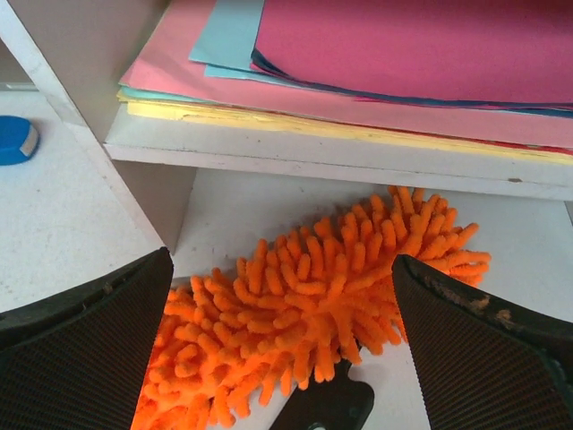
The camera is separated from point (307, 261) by 0.215 m.
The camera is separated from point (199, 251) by 0.270 m.
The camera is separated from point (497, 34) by 0.187 m.
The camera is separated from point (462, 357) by 0.092 m.
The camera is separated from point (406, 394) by 0.222 m.
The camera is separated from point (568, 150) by 0.154 m.
